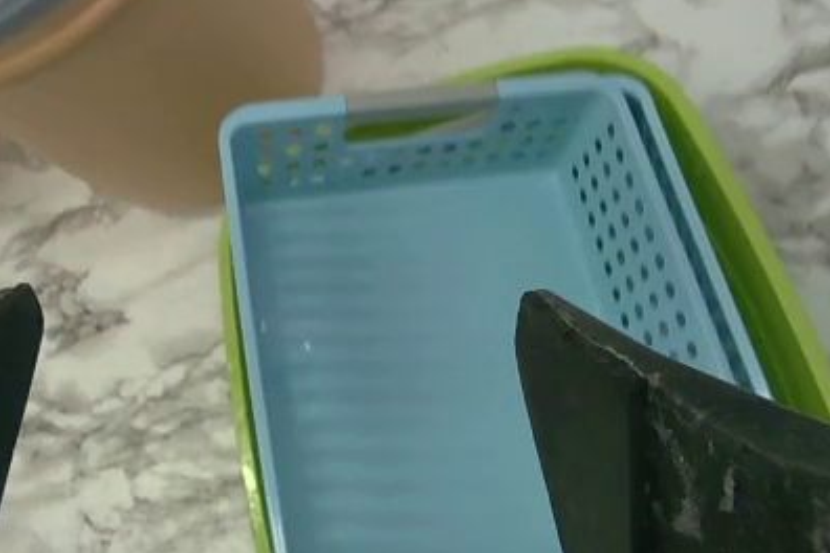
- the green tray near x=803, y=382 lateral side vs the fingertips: right
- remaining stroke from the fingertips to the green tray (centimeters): 9
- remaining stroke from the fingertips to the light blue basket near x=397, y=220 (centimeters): 21
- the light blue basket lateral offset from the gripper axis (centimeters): right: 6
